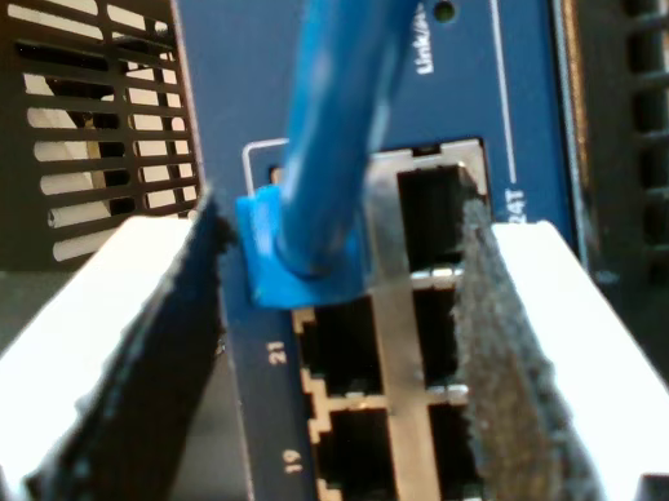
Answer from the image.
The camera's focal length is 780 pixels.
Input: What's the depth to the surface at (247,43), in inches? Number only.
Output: 3.7
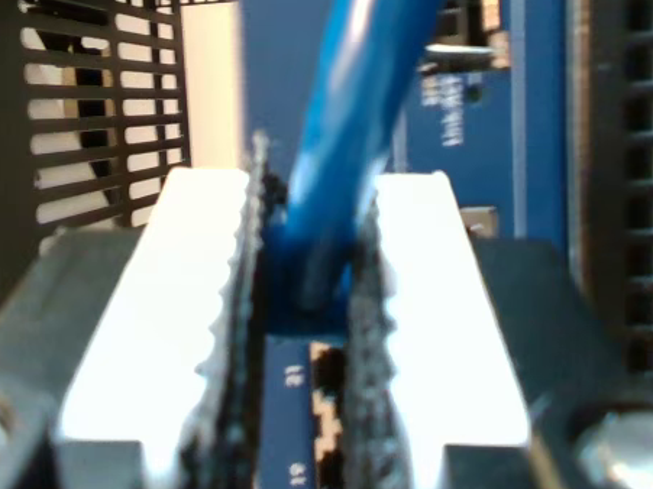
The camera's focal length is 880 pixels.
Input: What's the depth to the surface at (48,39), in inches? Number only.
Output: 14.8
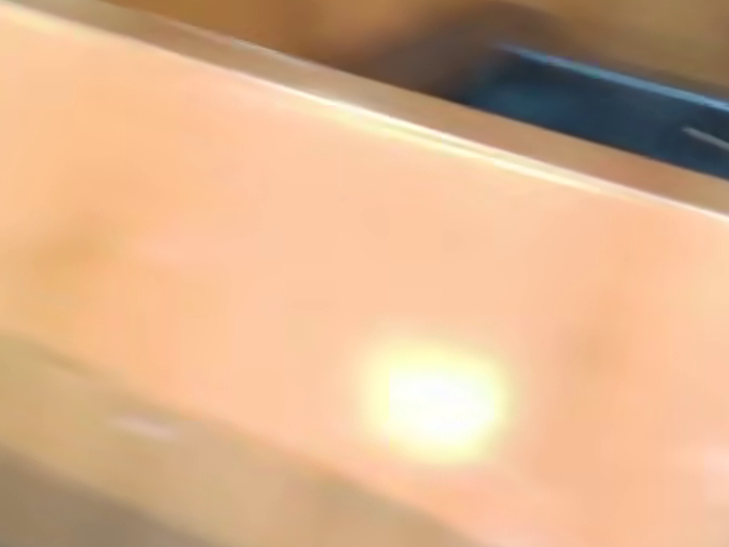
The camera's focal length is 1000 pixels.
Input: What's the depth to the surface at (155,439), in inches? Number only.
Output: 14.2
